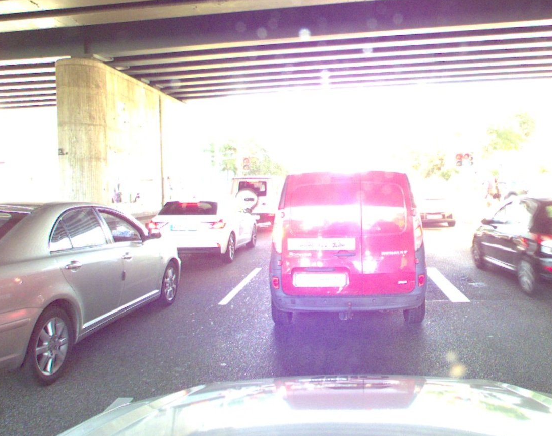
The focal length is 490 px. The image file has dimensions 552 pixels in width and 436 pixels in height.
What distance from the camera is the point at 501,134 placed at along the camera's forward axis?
63869 mm

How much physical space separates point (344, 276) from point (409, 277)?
2.29 feet

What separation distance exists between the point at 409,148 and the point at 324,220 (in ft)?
216

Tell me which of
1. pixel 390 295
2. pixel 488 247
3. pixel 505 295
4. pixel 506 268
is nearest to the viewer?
pixel 390 295

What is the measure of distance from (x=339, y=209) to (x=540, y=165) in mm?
67619

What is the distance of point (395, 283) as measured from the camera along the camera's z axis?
16.9 feet

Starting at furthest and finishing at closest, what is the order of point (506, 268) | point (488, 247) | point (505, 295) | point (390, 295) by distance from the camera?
point (488, 247)
point (506, 268)
point (505, 295)
point (390, 295)

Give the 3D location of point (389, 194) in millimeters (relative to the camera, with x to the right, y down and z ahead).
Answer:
(1214, -241, 5144)

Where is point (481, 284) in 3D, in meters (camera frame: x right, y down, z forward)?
(3.20, 1.04, 7.41)

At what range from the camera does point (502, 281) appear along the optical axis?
761 cm

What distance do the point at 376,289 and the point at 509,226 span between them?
3597 mm

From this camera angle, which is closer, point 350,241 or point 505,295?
point 350,241

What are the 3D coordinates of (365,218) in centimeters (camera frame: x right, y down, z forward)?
(93, 0, 510)

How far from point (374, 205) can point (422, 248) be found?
0.67 metres

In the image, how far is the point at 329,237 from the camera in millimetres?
5172

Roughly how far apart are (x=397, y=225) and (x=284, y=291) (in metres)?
1.40

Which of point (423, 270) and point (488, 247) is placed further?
point (488, 247)

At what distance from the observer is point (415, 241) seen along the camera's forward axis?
514 cm

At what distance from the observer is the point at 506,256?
738 centimetres

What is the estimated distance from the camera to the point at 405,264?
5.10m

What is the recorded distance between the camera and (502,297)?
6498 millimetres

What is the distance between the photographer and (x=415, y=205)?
16.8 ft
